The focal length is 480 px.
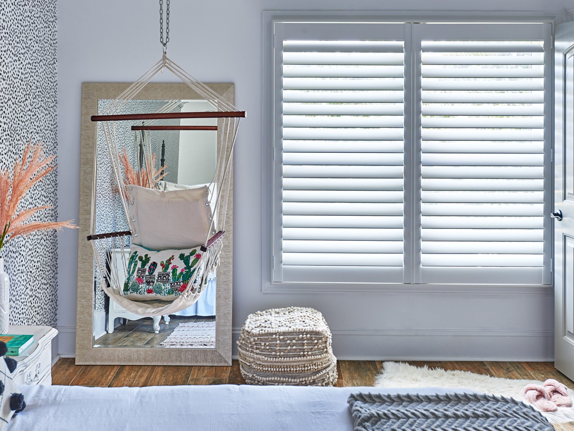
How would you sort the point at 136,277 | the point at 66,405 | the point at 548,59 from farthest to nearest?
1. the point at 548,59
2. the point at 136,277
3. the point at 66,405

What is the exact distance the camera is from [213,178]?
105 inches

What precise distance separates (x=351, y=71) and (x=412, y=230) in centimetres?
103

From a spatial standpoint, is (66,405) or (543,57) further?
(543,57)

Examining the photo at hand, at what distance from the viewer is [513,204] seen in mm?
2895

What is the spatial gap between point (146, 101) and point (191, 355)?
156cm

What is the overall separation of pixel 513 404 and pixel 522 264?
1729 mm

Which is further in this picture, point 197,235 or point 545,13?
point 545,13

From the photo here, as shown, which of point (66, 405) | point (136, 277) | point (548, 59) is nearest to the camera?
point (66, 405)

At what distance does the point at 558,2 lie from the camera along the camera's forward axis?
2849 millimetres

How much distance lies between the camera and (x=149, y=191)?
241 centimetres

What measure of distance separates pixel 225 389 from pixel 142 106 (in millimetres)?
1979

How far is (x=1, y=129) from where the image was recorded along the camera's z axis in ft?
7.82

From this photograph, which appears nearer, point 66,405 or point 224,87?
point 66,405

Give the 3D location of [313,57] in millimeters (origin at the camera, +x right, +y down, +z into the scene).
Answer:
(158, -949, 2869)

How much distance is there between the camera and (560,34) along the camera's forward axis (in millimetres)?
2736

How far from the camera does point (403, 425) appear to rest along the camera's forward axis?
126 centimetres

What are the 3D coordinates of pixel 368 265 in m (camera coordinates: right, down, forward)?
(0.50, 0.31, 2.92)

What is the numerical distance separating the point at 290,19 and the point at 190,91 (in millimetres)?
736

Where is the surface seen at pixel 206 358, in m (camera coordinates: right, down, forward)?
(-0.49, 0.86, 2.89)

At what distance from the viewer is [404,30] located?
2.86 metres

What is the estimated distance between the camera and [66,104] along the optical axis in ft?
9.70

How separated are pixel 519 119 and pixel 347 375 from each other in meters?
1.85
